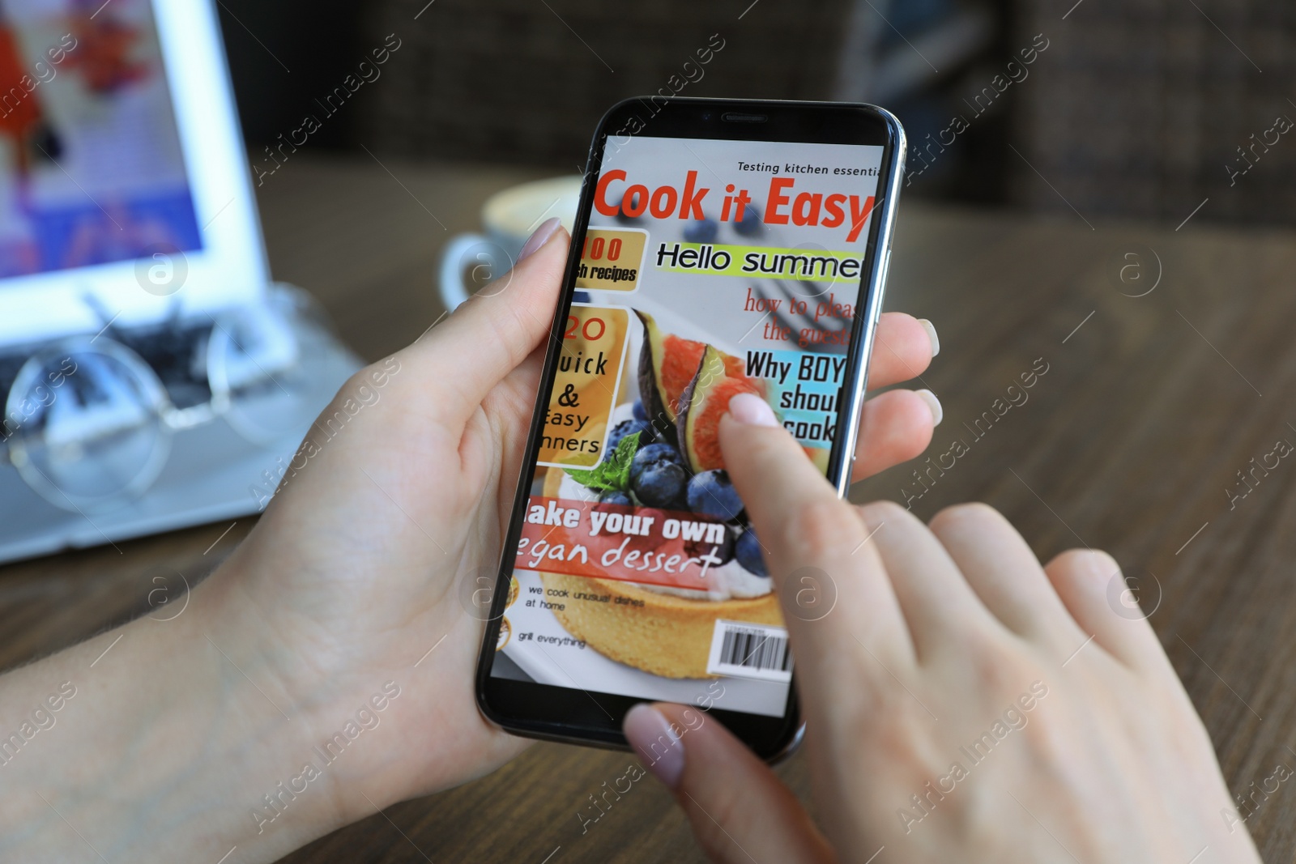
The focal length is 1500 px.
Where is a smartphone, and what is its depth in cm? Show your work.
Pixel: (652, 397)
Edges: (585, 740), (777, 103)
Span in pixels = sqrt((777 - 585)^2 + (740 - 103)^2) = 665 px
Physical span ≈ 16.0 cm
Distance from the camera = focal length * physical span / span in pixels = 1500 * 16.0 / 665 = 36.1 cm
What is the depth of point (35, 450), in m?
0.438
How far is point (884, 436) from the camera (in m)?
0.374
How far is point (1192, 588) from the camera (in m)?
0.397
